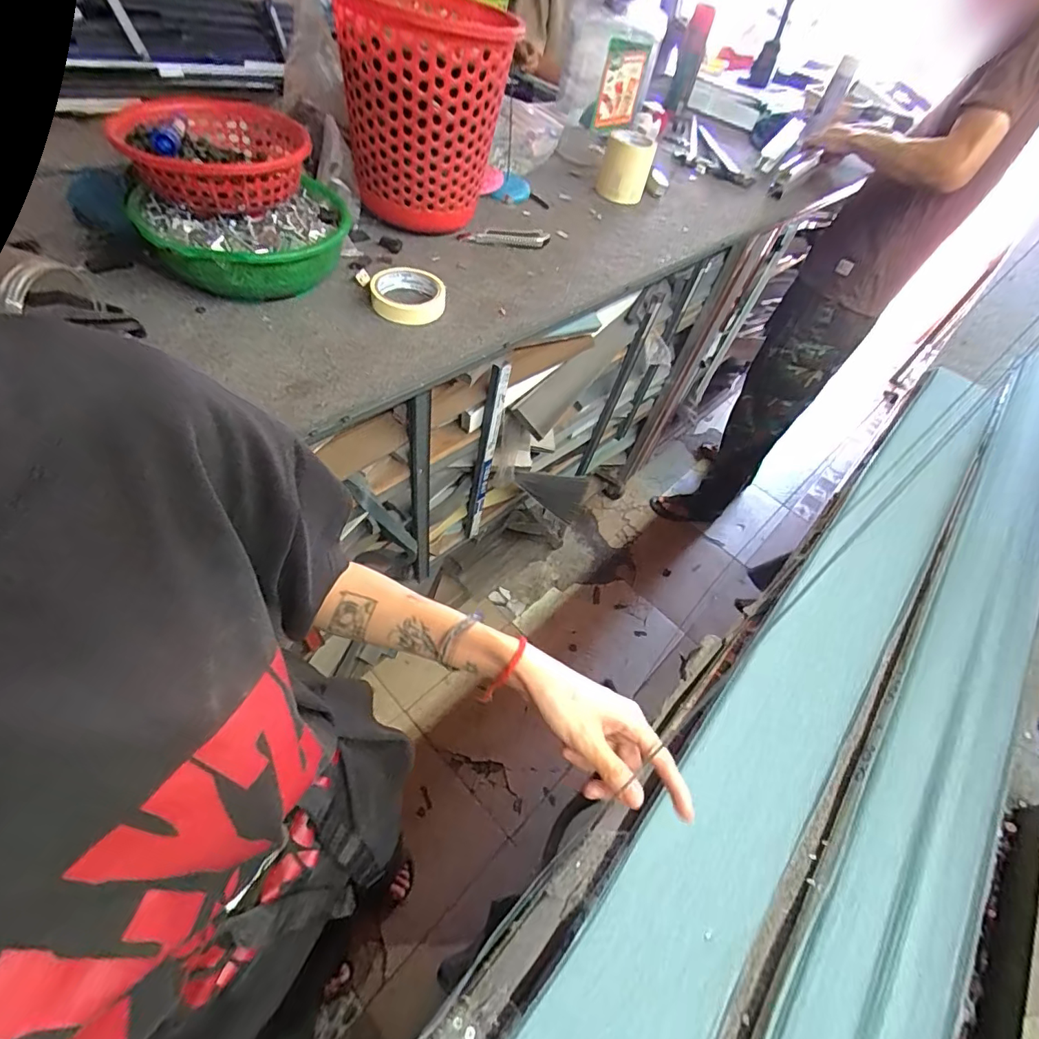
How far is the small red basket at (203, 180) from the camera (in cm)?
57.8
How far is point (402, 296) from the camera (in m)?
0.636
